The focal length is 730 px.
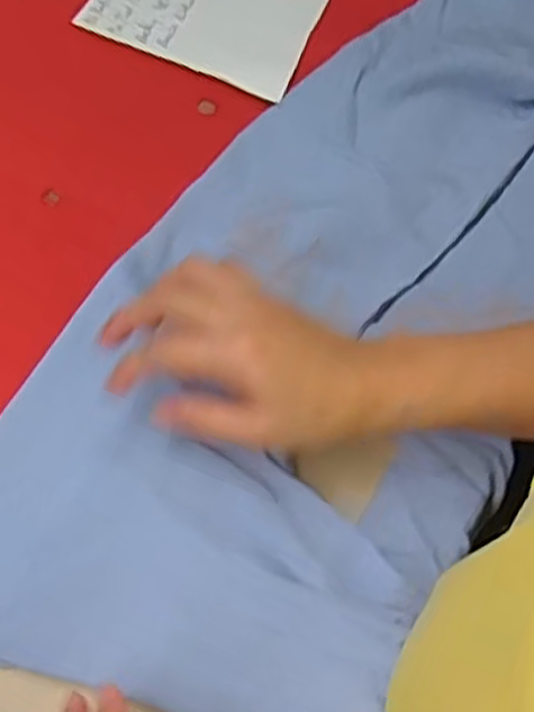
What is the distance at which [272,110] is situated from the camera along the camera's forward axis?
0.515 m

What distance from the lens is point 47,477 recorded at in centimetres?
37.6

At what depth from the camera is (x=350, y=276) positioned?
0.476m

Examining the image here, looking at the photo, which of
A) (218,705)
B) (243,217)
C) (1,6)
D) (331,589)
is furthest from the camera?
(1,6)

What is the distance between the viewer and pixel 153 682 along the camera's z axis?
34.0 centimetres

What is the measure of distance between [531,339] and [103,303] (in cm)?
22.0

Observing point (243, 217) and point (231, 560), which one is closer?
point (231, 560)

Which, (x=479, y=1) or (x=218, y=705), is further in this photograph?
(x=479, y=1)

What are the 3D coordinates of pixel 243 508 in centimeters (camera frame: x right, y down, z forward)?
(-1.3, 8.3, 38.7)

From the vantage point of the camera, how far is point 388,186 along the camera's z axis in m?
0.502

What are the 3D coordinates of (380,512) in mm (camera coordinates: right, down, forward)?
(62, 89, 412)

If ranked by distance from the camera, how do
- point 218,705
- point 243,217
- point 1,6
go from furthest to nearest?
point 1,6, point 243,217, point 218,705

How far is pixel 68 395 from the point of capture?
39.3cm

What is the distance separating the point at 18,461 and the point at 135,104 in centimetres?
26.3

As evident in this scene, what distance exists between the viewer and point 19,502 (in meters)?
0.369

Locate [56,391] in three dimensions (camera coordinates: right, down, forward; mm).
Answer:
(-116, 20, 393)

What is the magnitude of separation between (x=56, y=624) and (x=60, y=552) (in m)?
0.038

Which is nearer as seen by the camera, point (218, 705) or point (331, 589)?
point (218, 705)

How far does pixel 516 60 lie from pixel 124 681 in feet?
1.508

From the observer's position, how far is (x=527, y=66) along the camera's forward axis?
541 millimetres

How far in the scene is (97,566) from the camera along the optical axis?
0.363 metres

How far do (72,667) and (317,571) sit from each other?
0.449ft

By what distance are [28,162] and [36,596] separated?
282 mm
